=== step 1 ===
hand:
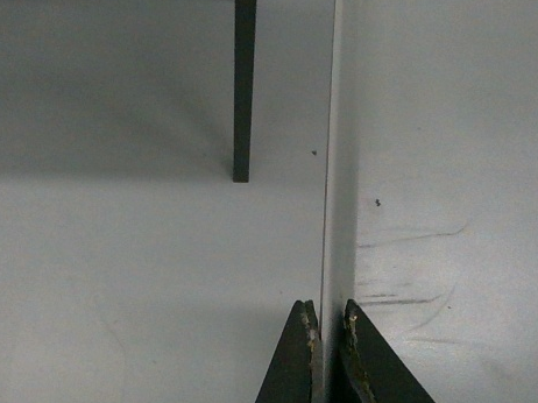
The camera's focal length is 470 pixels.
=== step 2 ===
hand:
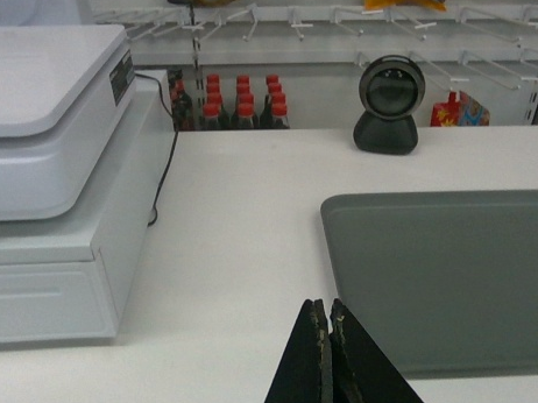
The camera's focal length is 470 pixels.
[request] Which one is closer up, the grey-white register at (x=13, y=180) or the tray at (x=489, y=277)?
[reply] The grey-white register
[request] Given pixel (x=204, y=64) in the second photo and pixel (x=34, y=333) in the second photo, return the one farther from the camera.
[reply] Pixel (x=204, y=64) in the second photo
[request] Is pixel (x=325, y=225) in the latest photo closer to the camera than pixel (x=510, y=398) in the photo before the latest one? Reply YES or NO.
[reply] NO
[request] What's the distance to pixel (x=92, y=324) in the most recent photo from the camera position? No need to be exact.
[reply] 371 millimeters
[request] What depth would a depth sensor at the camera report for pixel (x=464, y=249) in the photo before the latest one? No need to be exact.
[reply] 108 millimeters
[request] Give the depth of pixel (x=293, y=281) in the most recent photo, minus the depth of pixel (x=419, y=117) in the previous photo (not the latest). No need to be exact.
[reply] 337 millimeters
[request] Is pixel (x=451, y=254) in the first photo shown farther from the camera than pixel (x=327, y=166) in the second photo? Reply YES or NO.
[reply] NO
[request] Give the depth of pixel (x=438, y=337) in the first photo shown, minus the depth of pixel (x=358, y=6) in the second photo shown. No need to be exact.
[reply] -986 millimeters
